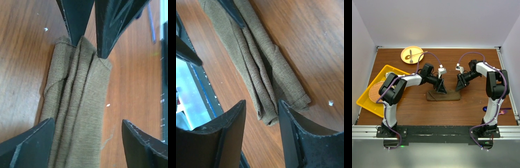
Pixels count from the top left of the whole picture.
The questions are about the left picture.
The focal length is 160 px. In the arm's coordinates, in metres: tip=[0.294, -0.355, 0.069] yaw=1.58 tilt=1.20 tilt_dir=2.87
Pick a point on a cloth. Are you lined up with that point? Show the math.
Cloth: pixel (77, 115)
Going straight down, the gripper lands at: (71, 125)
Offset right in the picture: about 0.008 m
Offset up in the picture: about 0.011 m
Picture right, in the arm's axes = (cos(yaw), sin(yaw)) = (cos(1.58), sin(1.58)) = (-0.009, 1.000)
Picture up, in the arm's axes = (-sin(yaw), cos(yaw)) = (-1.000, -0.009)
Move = offset right * picture right + offset up * picture up = 0.008 * (-0.009, 1.000) + 0.011 * (-1.000, -0.009) = (-0.011, 0.008) m
New position = tip + move = (0.294, -0.355) + (-0.011, 0.008) = (0.283, -0.347) m
Distance to move = sqrt((-0.011)^2 + 0.008^2) = 0.014 m
Lined up (within 0.02 m)? 0.014 < 0.02, so yes
